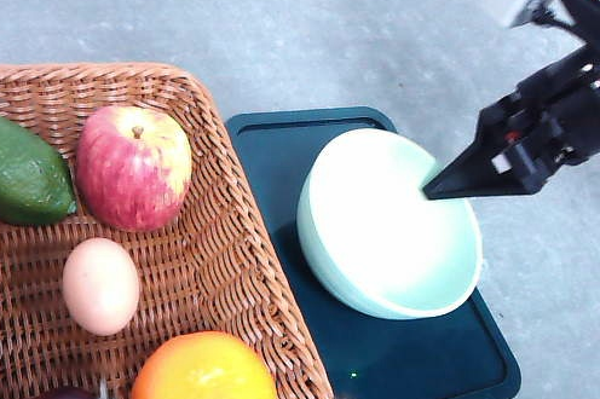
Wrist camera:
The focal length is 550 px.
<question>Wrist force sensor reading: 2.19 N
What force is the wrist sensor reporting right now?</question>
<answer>2.19 N</answer>
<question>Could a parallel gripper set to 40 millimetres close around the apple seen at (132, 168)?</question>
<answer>nope</answer>
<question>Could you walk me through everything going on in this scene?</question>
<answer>A woven wicker basket on the left holds a red and yellow apple, an egg, a green fruit, an orange fruit and part of something dark at the bottom edge. Beside it, a pale mint bowl sits on a dark teal tray on a grey surface. A black gripper reaches in from the upper right, over the bowl.</answer>
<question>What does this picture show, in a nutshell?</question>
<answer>It shows a black gripper over a pale bowl on a dark tray, next to a wicker basket of fruit and an egg.</answer>
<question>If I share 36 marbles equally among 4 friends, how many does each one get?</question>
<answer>Each friend gets 9 marbles.</answer>
